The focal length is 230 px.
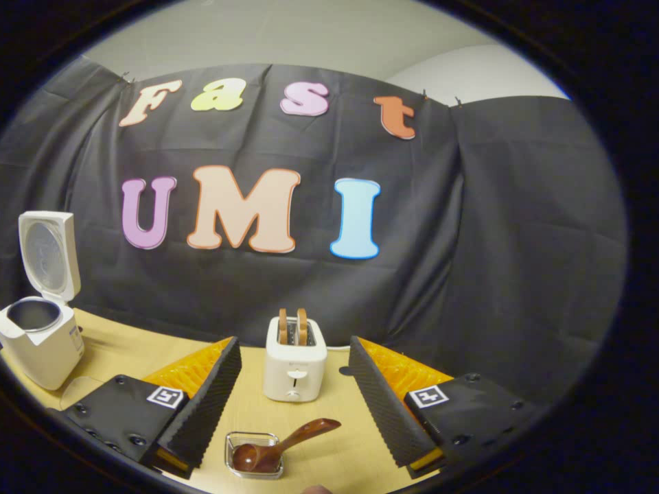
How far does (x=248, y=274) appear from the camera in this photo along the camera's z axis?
2.400 ft

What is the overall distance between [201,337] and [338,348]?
531 millimetres

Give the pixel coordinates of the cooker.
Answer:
(40, 346)

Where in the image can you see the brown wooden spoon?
(290, 441)

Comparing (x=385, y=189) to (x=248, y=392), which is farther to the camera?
(x=385, y=189)

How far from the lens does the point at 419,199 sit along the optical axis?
2.826 ft

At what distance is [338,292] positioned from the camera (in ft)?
2.54

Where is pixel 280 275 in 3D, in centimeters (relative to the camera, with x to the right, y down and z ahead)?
(-17.0, 11.3, 75.3)

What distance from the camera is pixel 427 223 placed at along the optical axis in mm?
843

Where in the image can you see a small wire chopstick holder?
[254,466]

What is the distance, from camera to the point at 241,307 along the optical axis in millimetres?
728

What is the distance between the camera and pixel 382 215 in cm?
83.2

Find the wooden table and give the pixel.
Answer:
(121, 350)

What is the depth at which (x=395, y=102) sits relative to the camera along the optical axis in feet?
3.10

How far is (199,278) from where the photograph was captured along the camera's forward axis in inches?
27.13

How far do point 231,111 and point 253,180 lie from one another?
0.41 m

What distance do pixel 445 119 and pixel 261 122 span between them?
1.10 meters

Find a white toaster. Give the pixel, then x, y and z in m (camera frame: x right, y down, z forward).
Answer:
[294, 360], at (-0.062, 0.255, 0.381)

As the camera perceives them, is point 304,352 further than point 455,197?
No

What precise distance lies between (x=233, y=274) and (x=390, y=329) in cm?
65.0

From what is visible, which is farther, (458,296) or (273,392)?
(458,296)

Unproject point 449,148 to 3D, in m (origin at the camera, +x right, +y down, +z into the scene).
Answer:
(0.668, -0.594, 0.950)
